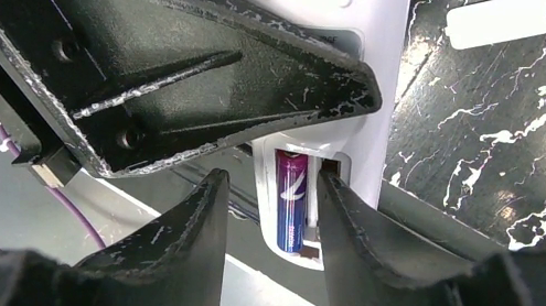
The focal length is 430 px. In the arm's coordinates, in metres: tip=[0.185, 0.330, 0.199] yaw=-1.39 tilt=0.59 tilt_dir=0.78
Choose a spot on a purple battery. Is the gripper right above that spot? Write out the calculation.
Purple battery: at (291, 165)
Spot straight below the gripper: (274, 181)
Offset right in the picture ~ 0.008 m
Offset up in the picture ~ 0.011 m
Picture right, in the arm's axes = (cos(yaw), sin(yaw)) = (cos(-1.39), sin(-1.39)) = (0.180, -0.984)
Picture up, in the arm's axes = (-sin(yaw), cos(yaw)) = (0.984, 0.180)
Move = offset right * picture right + offset up * picture up = 0.008 * (0.180, -0.984) + 0.011 * (0.984, 0.180) = (0.012, -0.006) m
Target = tip + move = (0.185, 0.330) + (0.012, -0.006) = (0.197, 0.324) m
Length of the move = sqrt(0.012**2 + (-0.006)**2) = 0.013 m
Lined up (within 0.02 m)? 0.013 < 0.02, so yes
